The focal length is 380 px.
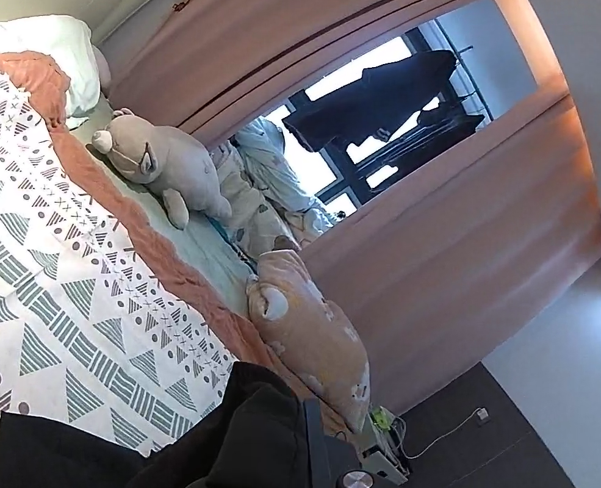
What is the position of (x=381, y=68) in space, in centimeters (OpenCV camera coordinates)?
(42.1, -94.4, 180.2)

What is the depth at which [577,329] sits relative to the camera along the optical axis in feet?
6.073

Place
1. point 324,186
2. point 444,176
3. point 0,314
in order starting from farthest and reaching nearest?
point 324,186 > point 444,176 > point 0,314

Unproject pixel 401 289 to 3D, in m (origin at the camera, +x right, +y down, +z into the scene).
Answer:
(0.502, 0.214, 1.801)

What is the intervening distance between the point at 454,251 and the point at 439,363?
2.310ft

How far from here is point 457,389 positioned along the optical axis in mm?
2063

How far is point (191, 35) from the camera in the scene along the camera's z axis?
51.78 inches

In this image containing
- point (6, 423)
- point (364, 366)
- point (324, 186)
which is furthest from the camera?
point (324, 186)

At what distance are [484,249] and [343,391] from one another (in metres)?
1.129

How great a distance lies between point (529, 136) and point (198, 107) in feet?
5.273

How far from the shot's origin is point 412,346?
6.337ft

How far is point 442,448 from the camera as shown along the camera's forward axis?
5.829 feet

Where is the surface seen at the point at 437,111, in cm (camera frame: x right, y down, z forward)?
(85.8, -87.2, 218.2)

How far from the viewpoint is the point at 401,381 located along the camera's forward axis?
2.008m

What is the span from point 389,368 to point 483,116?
1.702 metres

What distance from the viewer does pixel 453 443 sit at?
176.8 cm

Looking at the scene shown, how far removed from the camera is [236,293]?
1212 mm

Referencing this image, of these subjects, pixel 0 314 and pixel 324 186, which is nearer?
pixel 0 314

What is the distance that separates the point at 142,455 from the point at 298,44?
1.525 m

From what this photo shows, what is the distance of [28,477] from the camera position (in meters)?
0.226

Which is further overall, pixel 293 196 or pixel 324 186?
pixel 324 186

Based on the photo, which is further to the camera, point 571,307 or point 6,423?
point 571,307

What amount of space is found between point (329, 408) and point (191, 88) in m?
1.331
